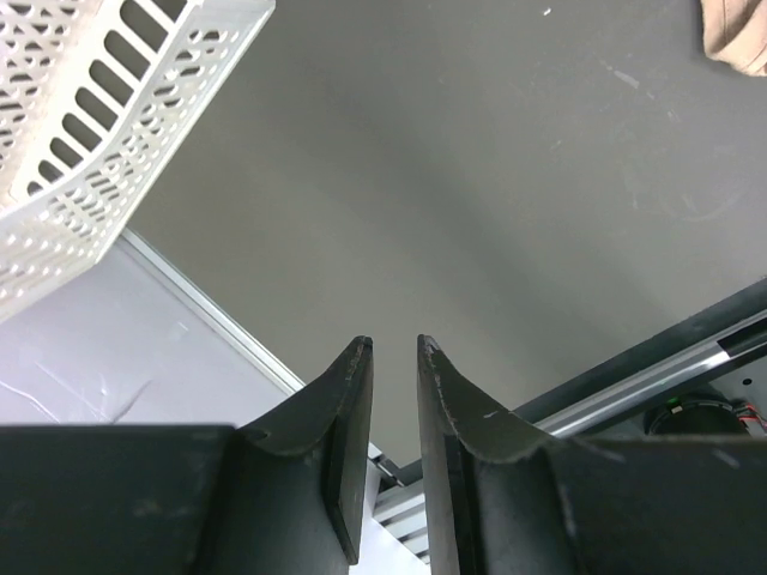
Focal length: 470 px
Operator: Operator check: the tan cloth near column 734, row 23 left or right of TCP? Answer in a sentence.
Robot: The lateral correction needed for the tan cloth near column 734, row 23 is to the right.
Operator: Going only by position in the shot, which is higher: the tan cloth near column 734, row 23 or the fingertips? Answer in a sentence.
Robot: The tan cloth near column 734, row 23 is higher in the shot.
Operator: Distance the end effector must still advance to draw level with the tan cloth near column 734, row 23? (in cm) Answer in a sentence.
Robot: The approach-axis offset between the TCP and the tan cloth near column 734, row 23 is 18.5cm.
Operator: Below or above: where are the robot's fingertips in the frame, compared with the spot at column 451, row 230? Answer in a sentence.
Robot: In the frame, the robot's fingertips are below the spot at column 451, row 230.
